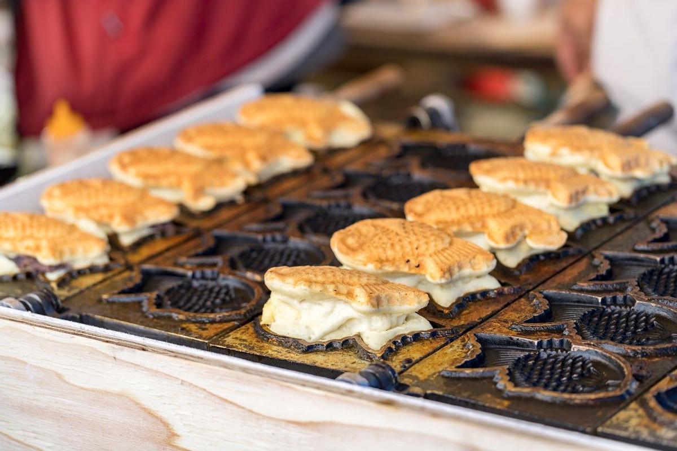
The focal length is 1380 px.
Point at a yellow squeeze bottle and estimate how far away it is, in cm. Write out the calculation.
Location: (65, 135)
Edges: (62, 163), (67, 101)
Span in the image = √((67 - 62)² + (163 - 101)²) = 62 px
Actual span ≈ 9.0 cm
Depth = focal length · actual span / span in the image = 1380 · 9.0 / 62 = 200.3 cm
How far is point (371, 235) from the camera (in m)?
1.111
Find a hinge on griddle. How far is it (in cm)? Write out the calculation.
Location: (373, 376)
Edges: (336, 377), (396, 376)
Span in the image = √((396 - 336)² + (377 - 376)²) = 60 px
Actual span ≈ 4.2 cm
Depth = focal length · actual span / span in the image = 1380 · 4.2 / 60 = 96.6 cm
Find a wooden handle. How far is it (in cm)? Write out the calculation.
Location: (578, 109)
Edges: (538, 124), (608, 97)
Span in the image = √((608 - 538)² + (124 - 97)²) = 75 px
Actual span ≈ 8.3 cm
Depth = focal length · actual span / span in the image = 1380 · 8.3 / 75 = 152.7 cm
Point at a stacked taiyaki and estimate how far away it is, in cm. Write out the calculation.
Location: (416, 257)
Edges: (332, 237), (497, 281)
Span in the image = √((497 - 332)² + (281 - 237)²) = 171 px
Actual span ≈ 13.5 cm
Depth = focal length · actual span / span in the image = 1380 · 13.5 / 171 = 108.9 cm
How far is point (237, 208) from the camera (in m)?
1.318
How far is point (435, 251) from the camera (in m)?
1.087
